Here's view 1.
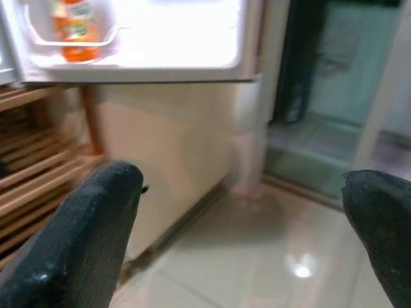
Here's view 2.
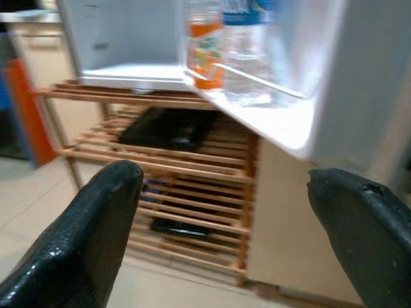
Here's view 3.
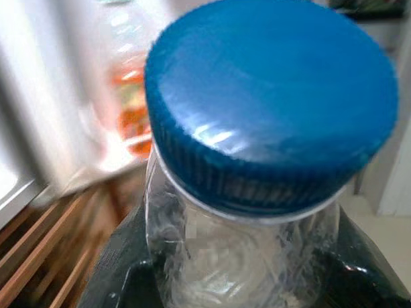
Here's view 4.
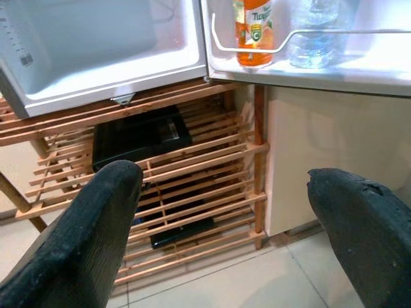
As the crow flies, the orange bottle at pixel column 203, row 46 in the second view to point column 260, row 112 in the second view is 0.137 m.
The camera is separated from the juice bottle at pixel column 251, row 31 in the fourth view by 0.358 m.
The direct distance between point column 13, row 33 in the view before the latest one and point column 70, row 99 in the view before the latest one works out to 0.070 m.
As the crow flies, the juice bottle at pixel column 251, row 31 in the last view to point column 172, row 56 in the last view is 0.290 m.
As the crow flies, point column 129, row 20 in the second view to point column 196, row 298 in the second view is 0.883 m.
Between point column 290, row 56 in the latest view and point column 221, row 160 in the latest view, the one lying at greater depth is point column 221, row 160 in the latest view.
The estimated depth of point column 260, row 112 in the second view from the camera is 0.302 m.
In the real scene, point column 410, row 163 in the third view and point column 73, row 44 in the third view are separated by 1.134 m, point to point.
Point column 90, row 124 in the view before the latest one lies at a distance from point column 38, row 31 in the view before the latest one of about 0.094 m.
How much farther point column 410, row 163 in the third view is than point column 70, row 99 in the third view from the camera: 0.701 m.
